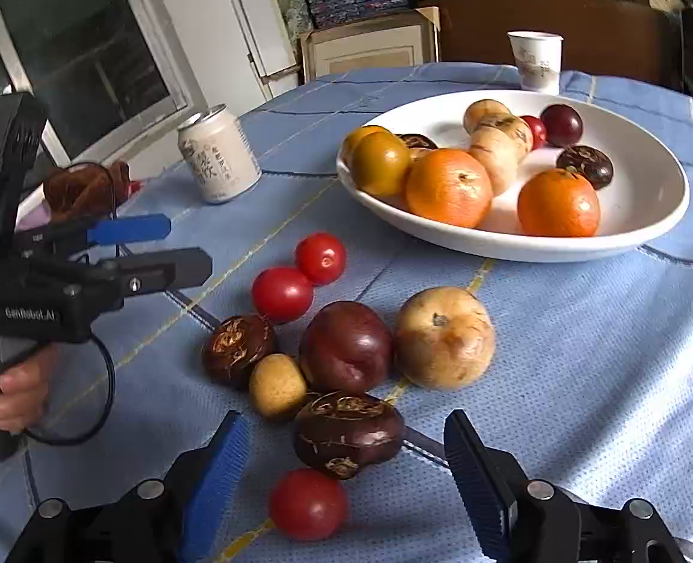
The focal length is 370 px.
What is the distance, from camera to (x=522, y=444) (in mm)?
120

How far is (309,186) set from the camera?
32.3 centimetres

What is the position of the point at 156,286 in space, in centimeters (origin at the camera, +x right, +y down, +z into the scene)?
(-8.2, 0.1, 14.7)

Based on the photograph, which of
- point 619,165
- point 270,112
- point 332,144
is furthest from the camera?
point 270,112

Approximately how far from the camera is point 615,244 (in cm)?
13.5

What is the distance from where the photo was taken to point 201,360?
0.649 feet

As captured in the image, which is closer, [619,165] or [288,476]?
[288,476]

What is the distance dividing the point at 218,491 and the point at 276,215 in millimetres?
245

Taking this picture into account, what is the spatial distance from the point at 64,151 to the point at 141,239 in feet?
4.102

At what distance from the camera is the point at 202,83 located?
49.78 inches

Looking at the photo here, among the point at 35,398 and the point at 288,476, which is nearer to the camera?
the point at 288,476

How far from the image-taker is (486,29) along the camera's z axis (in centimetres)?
101.1

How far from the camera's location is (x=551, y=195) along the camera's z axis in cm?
15.9

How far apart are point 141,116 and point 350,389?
1.511 m

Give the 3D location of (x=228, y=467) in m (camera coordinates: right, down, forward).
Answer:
(-0.034, 0.052, 0.092)

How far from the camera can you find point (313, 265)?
20.2 cm

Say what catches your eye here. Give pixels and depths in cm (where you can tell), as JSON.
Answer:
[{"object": "blue checked tablecloth", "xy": [617, 394], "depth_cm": 11.9}, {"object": "white oval plate", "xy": [665, 213]}, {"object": "wrinkled dark-brown fruit", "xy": [349, 433], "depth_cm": 11.3}]

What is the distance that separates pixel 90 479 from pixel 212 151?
28.3 centimetres
